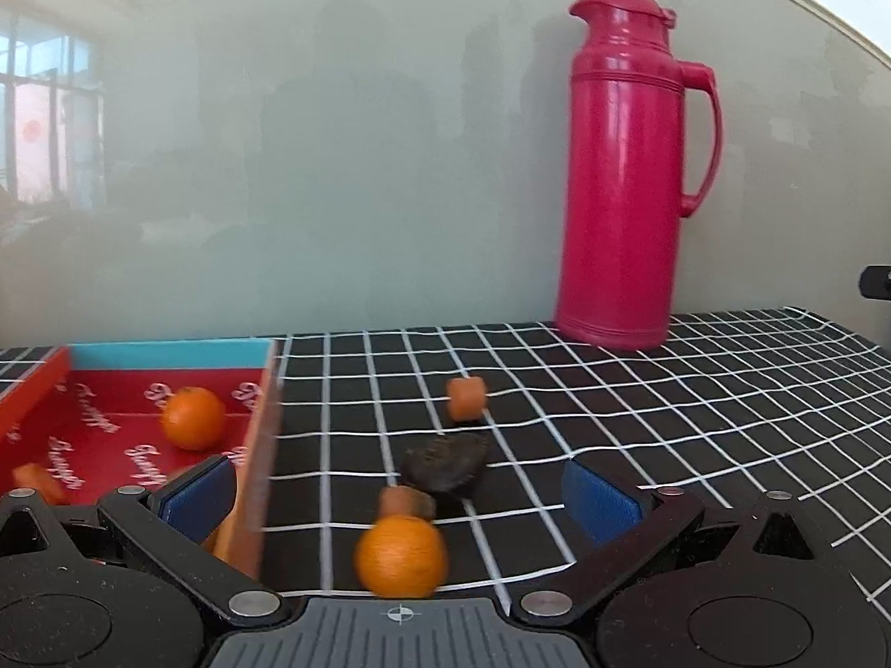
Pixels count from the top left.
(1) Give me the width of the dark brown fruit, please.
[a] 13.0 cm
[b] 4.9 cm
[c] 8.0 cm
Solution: b
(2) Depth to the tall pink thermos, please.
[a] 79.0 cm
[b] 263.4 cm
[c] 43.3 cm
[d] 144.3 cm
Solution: c
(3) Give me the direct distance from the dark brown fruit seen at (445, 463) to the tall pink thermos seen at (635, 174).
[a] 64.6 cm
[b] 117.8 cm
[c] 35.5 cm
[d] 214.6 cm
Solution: c
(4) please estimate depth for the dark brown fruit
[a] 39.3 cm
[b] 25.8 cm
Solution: b
